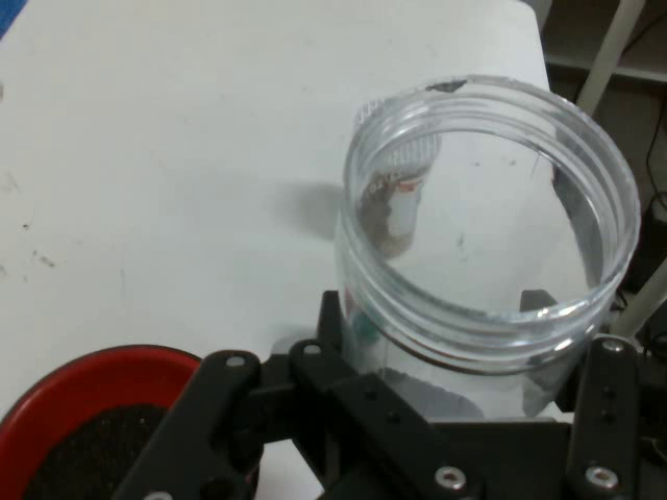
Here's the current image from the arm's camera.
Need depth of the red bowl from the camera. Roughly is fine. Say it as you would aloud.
Forty centimetres.
